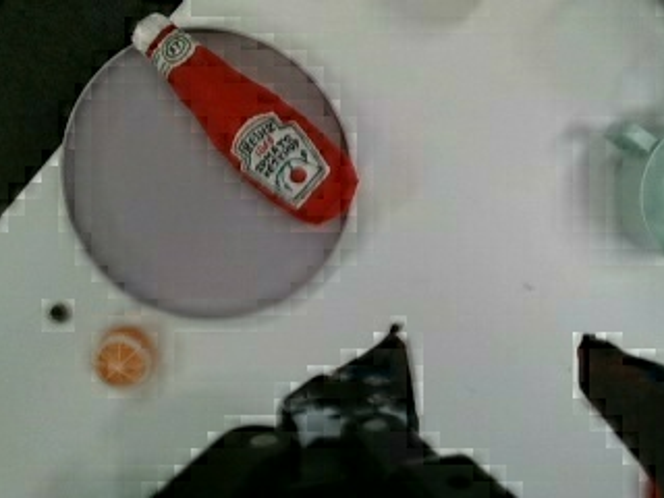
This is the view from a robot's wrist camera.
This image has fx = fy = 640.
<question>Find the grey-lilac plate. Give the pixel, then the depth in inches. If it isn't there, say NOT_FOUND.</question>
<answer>[175, 250], 24.6 inches</answer>
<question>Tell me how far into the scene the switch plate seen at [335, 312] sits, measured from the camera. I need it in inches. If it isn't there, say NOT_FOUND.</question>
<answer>NOT_FOUND</answer>
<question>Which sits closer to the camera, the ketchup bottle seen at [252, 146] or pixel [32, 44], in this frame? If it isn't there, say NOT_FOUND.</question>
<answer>Of pixel [32, 44] and the ketchup bottle seen at [252, 146], the one nearer the lens is the ketchup bottle seen at [252, 146].</answer>
